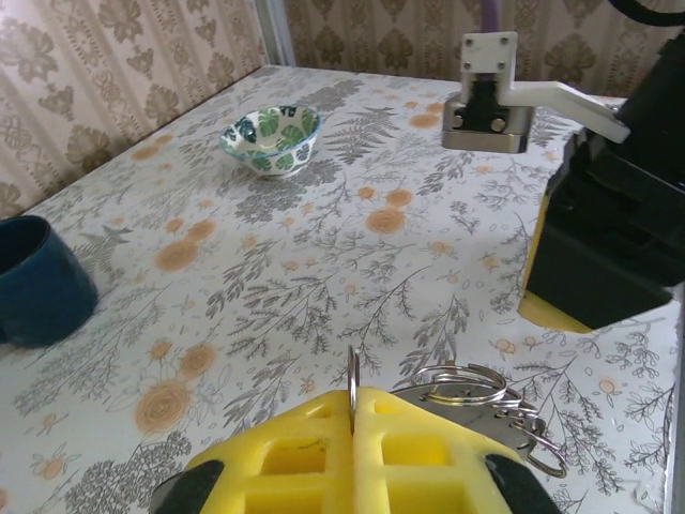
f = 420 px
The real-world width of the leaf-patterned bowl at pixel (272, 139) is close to 4.6 inches.
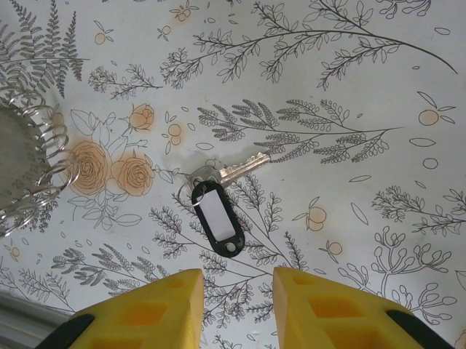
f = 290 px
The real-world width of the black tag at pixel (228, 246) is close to 0.9 inches.
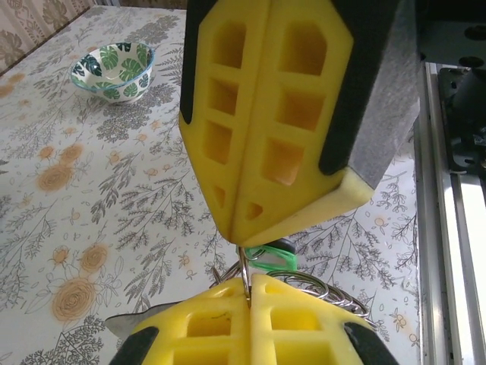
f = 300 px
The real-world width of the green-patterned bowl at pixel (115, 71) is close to 4.6 inches.
